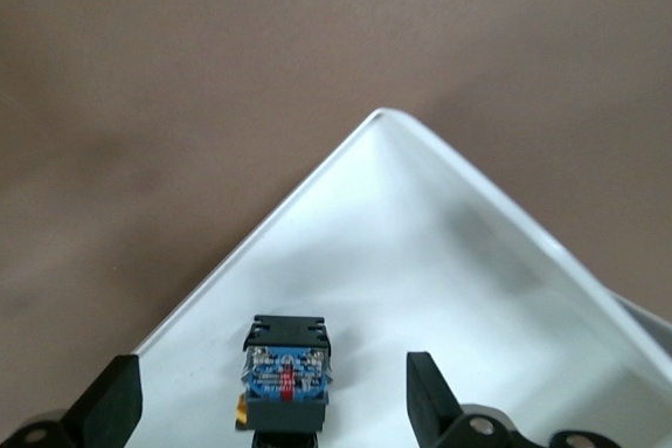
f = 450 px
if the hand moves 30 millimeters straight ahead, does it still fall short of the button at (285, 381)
No
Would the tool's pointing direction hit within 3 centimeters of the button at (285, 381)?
Yes
